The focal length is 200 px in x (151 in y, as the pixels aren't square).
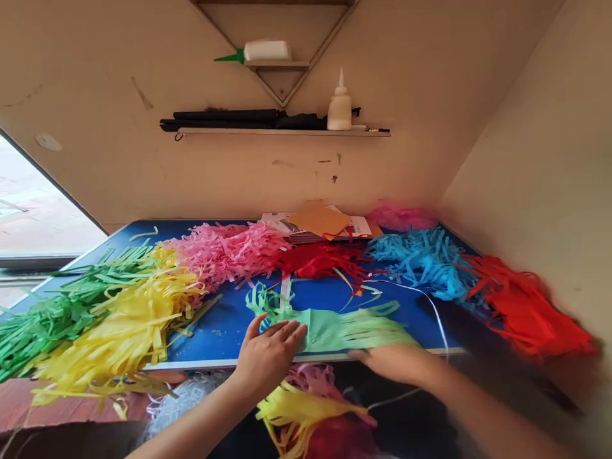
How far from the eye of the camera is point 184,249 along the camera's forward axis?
1.805 ft

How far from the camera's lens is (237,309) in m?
0.451

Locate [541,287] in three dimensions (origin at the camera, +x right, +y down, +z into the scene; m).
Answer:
(0.542, 0.177, 0.444)

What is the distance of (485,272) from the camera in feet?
1.599

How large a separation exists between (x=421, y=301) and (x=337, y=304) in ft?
0.678

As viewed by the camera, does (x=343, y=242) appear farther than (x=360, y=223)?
No

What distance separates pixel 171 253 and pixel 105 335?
10.89 inches

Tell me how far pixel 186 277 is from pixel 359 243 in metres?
0.492

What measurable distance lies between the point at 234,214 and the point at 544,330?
88.1 centimetres

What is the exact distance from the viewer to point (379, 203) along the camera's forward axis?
2.437 ft

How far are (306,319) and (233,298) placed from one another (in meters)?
0.187

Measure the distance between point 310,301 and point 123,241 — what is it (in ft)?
2.158

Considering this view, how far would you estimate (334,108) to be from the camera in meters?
0.476

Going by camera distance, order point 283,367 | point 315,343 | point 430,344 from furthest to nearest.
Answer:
1. point 430,344
2. point 315,343
3. point 283,367

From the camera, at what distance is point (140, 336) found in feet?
1.233

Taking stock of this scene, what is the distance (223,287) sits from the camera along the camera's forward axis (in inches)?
19.91

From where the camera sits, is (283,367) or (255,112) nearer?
(283,367)

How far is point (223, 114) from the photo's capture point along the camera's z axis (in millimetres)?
521

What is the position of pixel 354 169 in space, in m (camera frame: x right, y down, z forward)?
(0.166, -0.268, 0.673)

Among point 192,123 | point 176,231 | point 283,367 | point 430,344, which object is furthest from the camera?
point 176,231

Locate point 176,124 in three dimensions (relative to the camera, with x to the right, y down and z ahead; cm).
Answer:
(-31.6, -34.0, 50.3)

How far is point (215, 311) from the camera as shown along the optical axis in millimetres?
450

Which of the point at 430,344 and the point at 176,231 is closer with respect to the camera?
the point at 430,344
